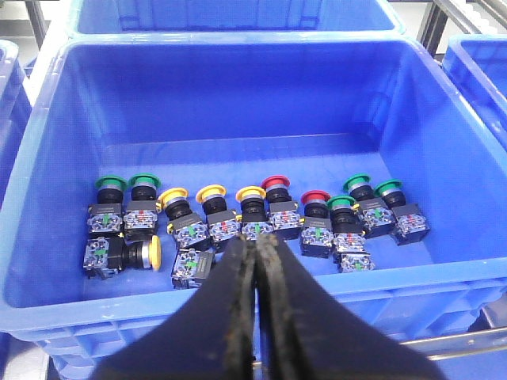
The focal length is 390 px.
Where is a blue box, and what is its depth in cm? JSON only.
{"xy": [486, 62], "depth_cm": 53.1}
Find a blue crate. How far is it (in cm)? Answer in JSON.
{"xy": [92, 16], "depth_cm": 53.7}
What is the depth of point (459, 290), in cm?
30.6
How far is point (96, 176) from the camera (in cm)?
48.8
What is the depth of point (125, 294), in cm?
40.9
